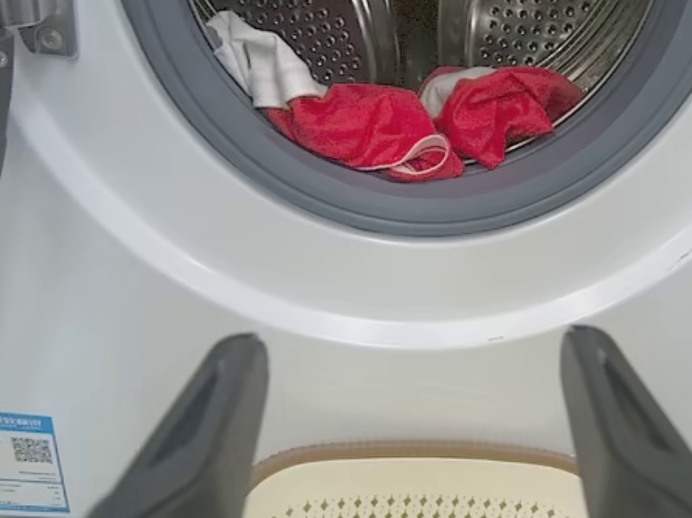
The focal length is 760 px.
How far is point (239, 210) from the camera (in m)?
0.472
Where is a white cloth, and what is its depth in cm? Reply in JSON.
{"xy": [261, 61], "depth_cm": 44.6}
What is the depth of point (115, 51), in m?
0.399
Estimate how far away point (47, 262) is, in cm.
44.6
